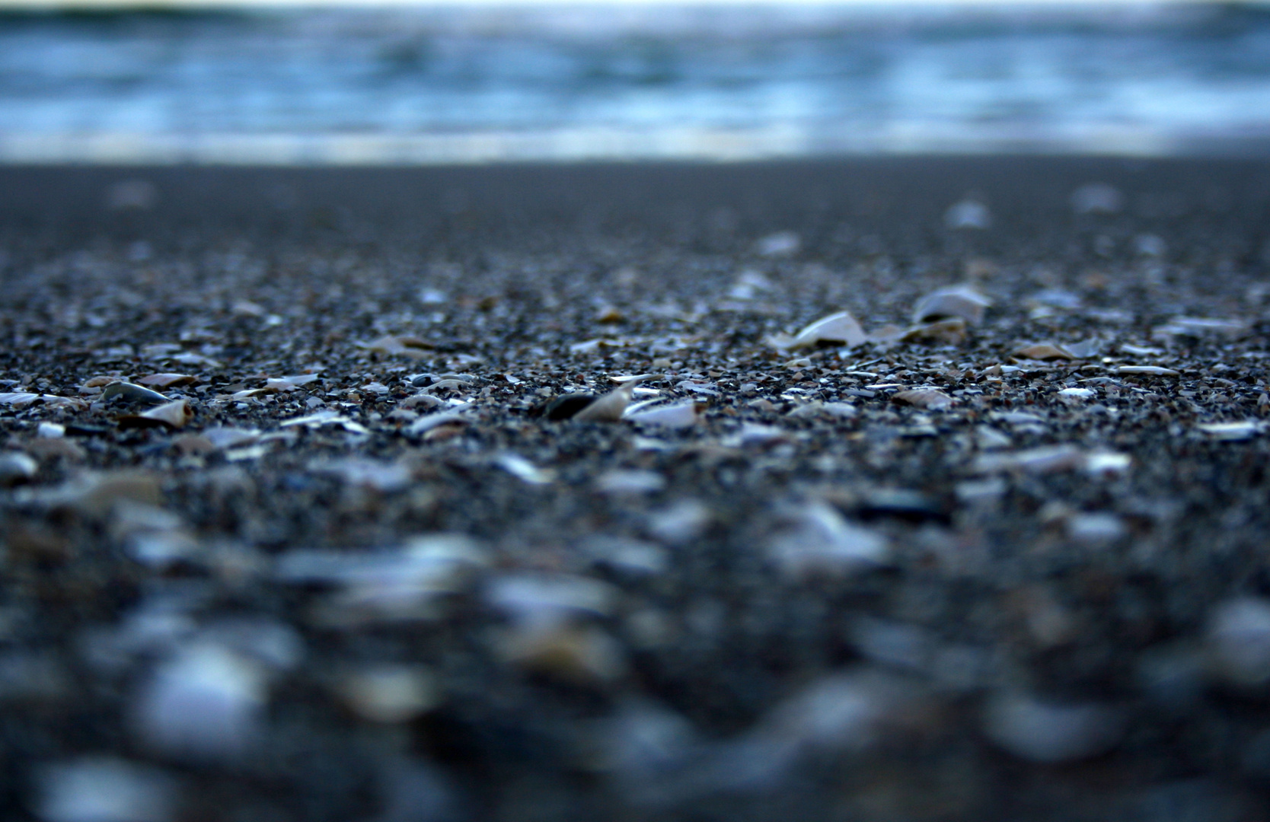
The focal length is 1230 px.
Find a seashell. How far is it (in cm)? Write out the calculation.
Location: (1051, 728)
Edges: (983, 721), (1123, 733)
Apparent size = √((1123 − 983)² + (733 − 721)²) = 141 px
Physical size ≈ 1.8 cm
Distance from the camera = focal length × physical size / apparent size = 1230 × 1.8 / 141 = 15.7 cm
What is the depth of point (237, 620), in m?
0.175
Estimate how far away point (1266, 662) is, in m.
0.165
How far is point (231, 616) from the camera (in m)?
0.176
